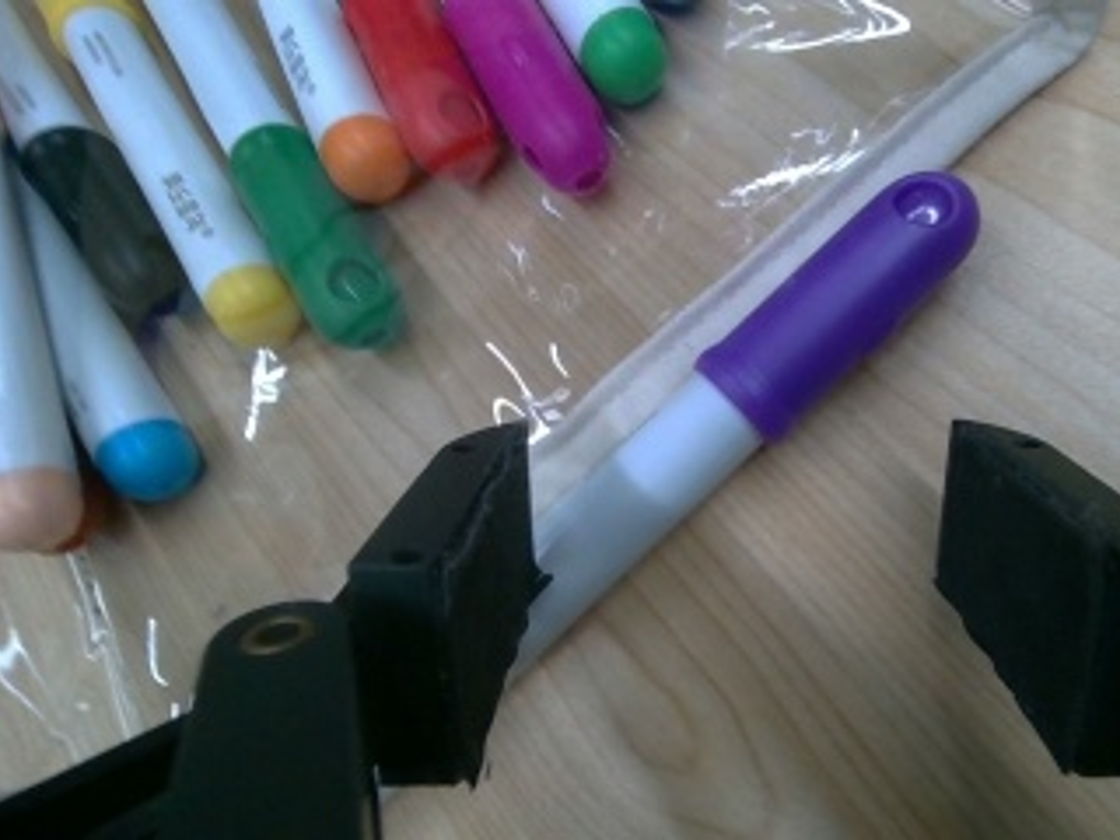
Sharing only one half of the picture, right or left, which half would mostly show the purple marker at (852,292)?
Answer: right
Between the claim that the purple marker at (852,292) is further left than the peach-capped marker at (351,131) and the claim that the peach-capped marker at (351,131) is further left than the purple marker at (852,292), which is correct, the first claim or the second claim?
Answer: the second claim
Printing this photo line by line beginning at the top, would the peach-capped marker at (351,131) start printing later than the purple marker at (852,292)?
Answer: no
